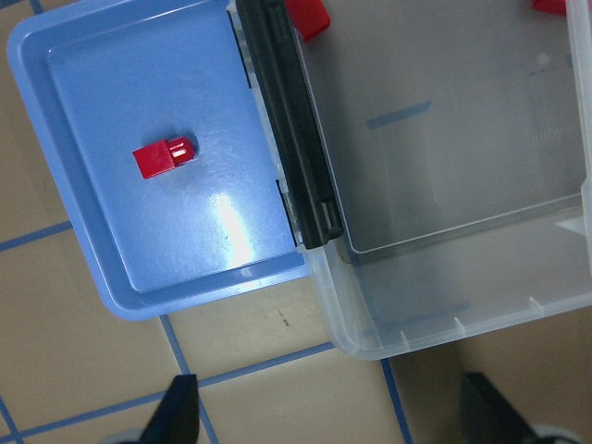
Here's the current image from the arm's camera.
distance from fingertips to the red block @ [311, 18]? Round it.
36 cm
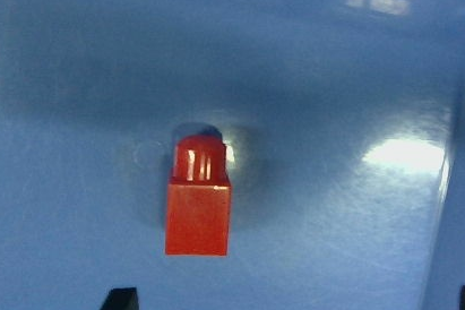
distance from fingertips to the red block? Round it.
10 cm
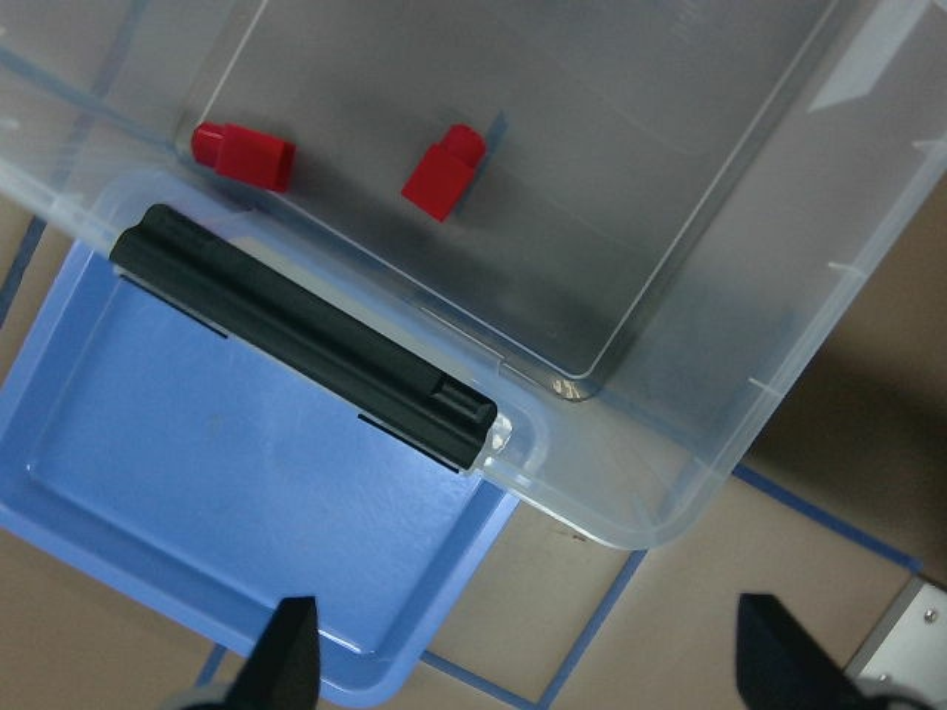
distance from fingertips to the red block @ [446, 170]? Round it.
31 cm
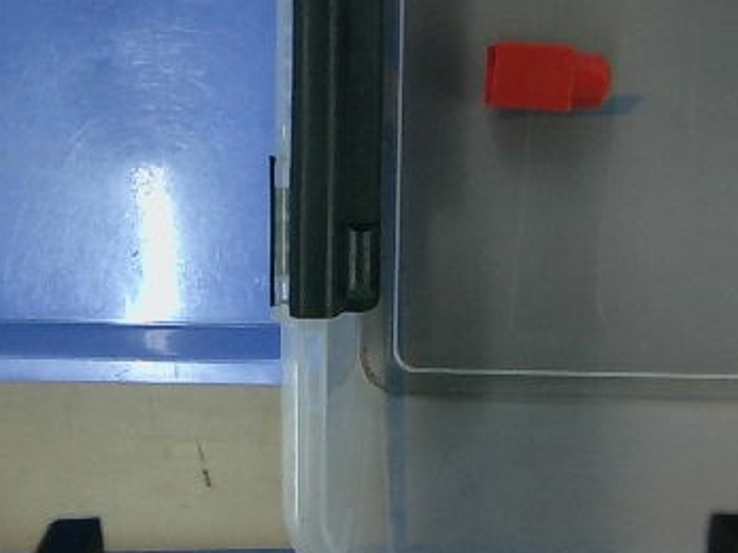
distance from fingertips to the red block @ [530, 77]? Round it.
33 cm
